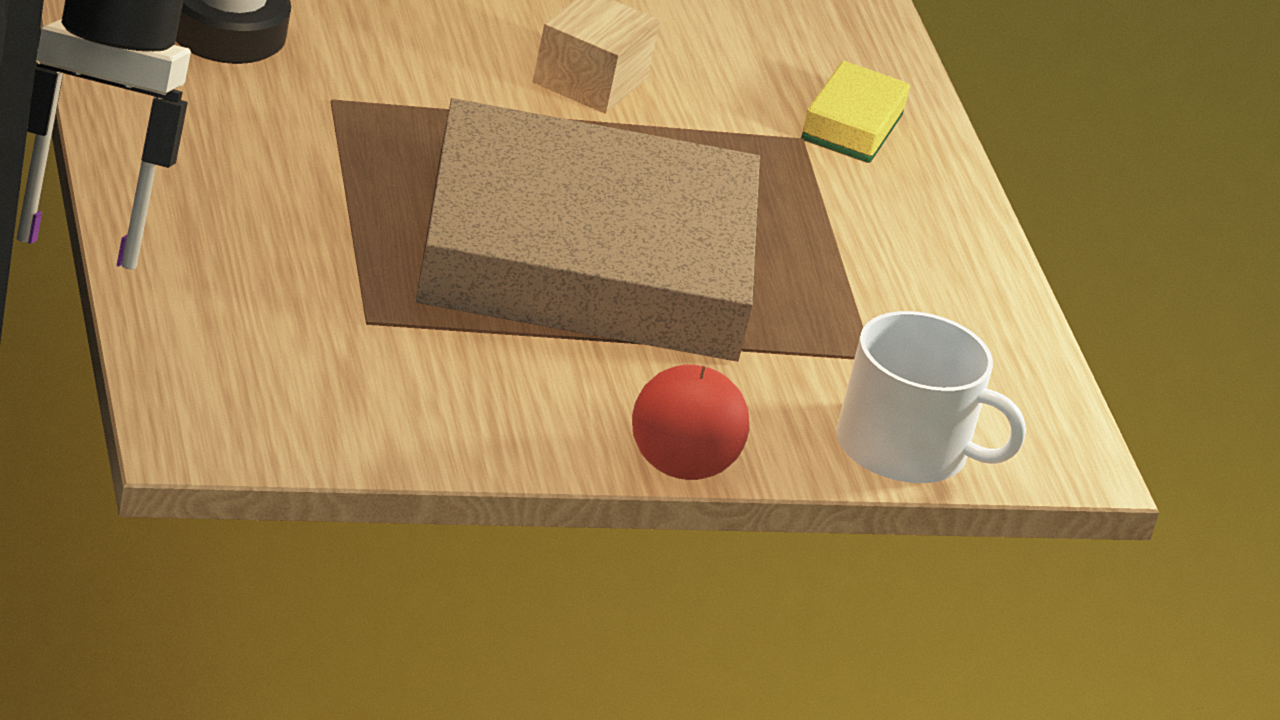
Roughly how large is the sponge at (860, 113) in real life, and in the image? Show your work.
Actual size: about 6.4 cm
Edge pixels: (816, 98), (895, 125)
Size in the image = sqrt((895 - 816)^2 + (125 - 98)^2) = 83 px
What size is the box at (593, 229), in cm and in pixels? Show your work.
Actual size: about 22.7 cm
Edge pixels: (432, 200), (754, 259)
Size in the image = sqrt((754 - 432)^2 + (259 - 200)^2) = 327 px
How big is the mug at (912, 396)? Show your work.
Actual size: about 12.1 cm
Edge pixels: (849, 380), (1024, 426)
Size in the image = sqrt((1024 - 849)^2 + (426 - 380)^2) = 181 px
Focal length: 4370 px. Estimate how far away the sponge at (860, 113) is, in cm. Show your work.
Distance = focal length * actual size / size in the image = 4370 * 6.4 / 83 = 337.0 cm
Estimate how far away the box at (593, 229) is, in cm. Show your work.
Distance = focal length * actual size / size in the image = 4370 * 22.7 / 327 = 303.4 cm
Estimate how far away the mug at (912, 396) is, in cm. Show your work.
Distance = focal length * actual size / size in the image = 4370 * 12.1 / 181 = 292.1 cm
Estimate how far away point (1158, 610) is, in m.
3.931
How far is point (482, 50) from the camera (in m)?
3.306
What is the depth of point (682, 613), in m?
3.796
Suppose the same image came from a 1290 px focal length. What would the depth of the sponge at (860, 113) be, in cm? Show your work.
Distance = focal length * actual size / size in the image = 1290 * 6.4 / 83 = 99.5 cm
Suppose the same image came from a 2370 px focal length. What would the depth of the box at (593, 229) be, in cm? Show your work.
Distance = focal length * actual size / size in the image = 2370 * 22.7 / 327 = 164.5 cm
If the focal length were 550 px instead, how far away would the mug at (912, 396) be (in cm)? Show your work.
Distance = focal length * actual size / size in the image = 550 * 12.1 / 181 = 36.8 cm
